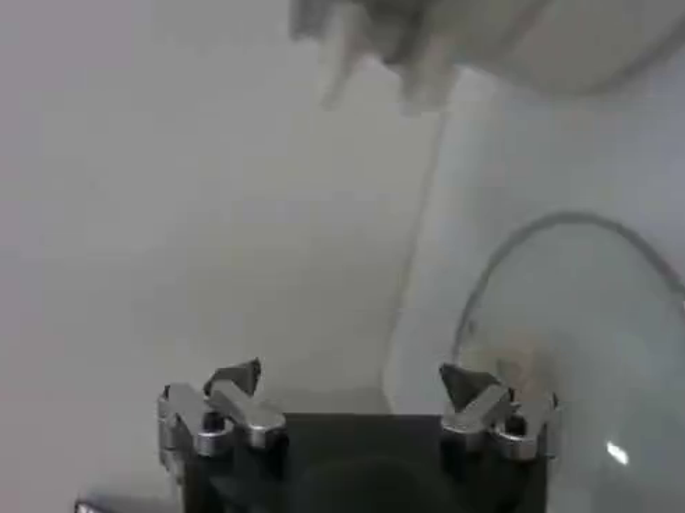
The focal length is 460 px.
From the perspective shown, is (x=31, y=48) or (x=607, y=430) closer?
(x=607, y=430)

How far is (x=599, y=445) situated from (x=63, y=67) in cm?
67.4

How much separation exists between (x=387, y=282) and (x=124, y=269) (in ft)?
1.247

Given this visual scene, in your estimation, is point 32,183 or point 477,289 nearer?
point 477,289

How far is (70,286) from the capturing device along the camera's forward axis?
0.635m

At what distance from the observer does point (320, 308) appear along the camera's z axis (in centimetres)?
69.6

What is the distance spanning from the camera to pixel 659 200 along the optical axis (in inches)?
10.53

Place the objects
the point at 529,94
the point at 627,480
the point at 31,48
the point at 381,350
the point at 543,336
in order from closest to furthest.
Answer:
the point at 627,480 → the point at 543,336 → the point at 529,94 → the point at 31,48 → the point at 381,350

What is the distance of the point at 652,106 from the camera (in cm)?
28.1

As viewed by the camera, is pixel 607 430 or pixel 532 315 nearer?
pixel 607 430

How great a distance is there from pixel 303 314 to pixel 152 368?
9.53 inches

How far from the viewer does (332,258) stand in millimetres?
678

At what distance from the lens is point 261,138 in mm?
619

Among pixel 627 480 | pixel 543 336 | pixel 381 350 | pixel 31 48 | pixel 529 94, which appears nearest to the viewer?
pixel 627 480

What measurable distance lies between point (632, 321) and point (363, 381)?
513 mm

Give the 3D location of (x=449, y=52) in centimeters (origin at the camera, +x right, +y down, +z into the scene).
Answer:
(6.3, -11.9, 27.0)

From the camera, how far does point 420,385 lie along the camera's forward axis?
59.0 centimetres

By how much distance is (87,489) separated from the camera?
0.725 metres

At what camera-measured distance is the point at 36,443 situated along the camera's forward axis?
693mm

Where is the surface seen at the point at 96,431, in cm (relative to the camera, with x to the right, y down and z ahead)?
(-38.3, 27.3, 70.0)

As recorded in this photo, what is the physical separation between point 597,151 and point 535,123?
0.097 meters

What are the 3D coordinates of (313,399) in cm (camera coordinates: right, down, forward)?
(-4.7, 22.9, 73.4)

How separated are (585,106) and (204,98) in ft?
1.473
